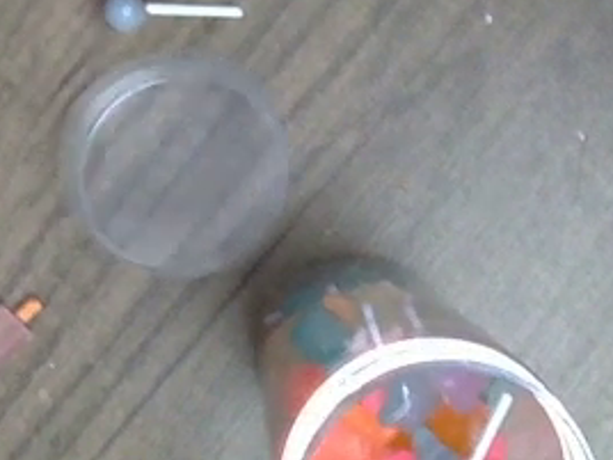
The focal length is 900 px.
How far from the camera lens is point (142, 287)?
0.285m

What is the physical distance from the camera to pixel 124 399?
0.288 m

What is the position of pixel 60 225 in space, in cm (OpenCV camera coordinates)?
(-7.7, -0.2, 28.0)

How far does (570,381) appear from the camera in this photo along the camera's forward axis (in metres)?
0.302

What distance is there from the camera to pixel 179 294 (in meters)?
0.286

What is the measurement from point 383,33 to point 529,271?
0.091m

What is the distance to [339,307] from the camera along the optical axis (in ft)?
0.805

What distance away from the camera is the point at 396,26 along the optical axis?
28.1 cm

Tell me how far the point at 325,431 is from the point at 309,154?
4.64 inches

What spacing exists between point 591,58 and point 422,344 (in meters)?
0.139

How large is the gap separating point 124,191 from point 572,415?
0.543 feet

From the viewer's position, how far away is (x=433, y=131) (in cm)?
28.7

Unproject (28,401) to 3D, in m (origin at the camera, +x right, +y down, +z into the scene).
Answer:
(-0.088, 0.054, 0.286)

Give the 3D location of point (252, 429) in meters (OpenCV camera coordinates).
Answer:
(-0.018, 0.064, 0.294)

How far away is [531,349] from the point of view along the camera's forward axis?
299 millimetres

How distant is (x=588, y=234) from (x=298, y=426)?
15.1cm

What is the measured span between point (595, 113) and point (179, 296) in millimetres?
147

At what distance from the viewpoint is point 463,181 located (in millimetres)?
290
